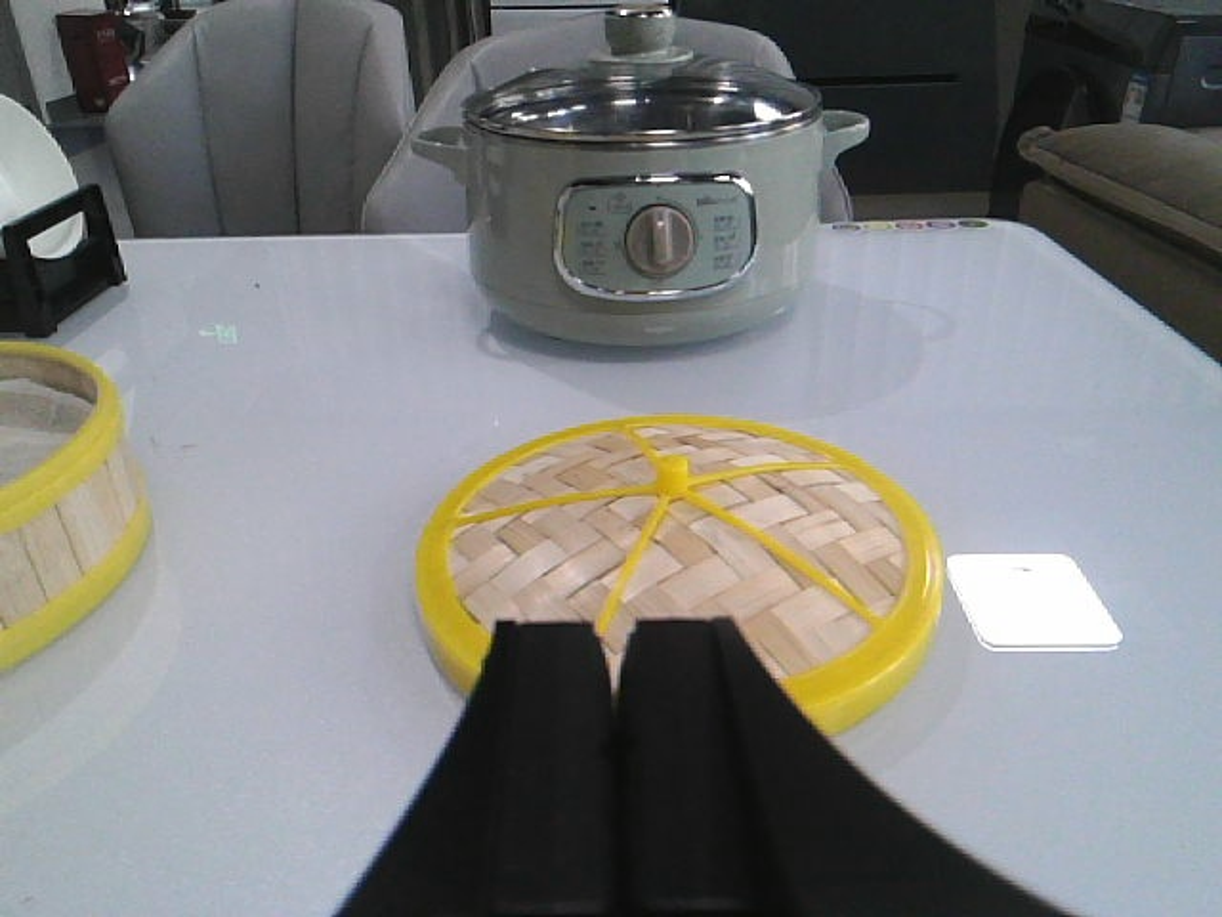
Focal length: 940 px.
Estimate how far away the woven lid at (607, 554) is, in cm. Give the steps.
Real span ≈ 21.3 cm
Edges: (425, 534), (941, 593)
Span in pixels = √((941 − 425)² + (593 − 534)²) = 519 px
Distance = focal length × real span / span in pixels = 940 × 21.3 / 519 = 38.6 cm
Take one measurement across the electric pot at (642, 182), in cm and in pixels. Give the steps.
Real span ≈ 25.7 cm
Edges: (470, 98), (801, 280)
Span in pixels = √((801 − 470)² + (280 − 98)²) = 378 px
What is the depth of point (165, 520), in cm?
46.0
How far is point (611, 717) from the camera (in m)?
0.094
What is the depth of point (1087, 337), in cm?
62.7
